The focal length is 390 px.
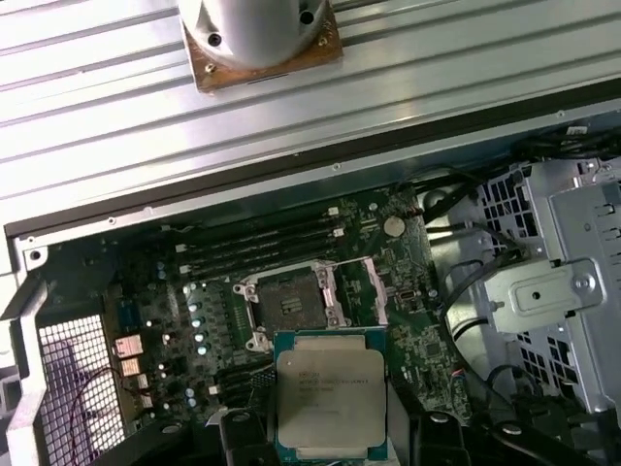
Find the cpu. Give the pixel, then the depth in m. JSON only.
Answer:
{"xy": [330, 394], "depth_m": 0.151}

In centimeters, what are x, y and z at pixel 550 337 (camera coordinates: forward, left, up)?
(31.5, -20.0, -8.3)

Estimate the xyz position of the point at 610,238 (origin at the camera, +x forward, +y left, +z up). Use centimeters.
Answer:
(28.9, -23.0, -0.1)

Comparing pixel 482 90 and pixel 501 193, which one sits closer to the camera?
pixel 501 193

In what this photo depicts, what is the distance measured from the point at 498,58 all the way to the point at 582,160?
18.6 centimetres

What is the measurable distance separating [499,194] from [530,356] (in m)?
0.154

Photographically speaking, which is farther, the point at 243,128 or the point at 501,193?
the point at 243,128

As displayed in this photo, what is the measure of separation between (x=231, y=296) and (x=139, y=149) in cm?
18.6

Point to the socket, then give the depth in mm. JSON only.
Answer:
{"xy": [290, 305], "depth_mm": 369}

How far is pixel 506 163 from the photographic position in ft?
1.083

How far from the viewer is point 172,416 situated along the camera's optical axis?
363mm

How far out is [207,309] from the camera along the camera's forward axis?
0.372m

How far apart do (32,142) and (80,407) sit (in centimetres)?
28.1

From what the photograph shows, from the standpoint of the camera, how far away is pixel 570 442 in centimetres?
28.6

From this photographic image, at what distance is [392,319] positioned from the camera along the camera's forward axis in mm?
370

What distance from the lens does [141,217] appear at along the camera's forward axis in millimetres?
228

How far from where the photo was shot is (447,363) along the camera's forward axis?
0.367 metres

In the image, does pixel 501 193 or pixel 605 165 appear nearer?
pixel 605 165

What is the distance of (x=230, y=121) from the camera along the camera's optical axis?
0.407 meters
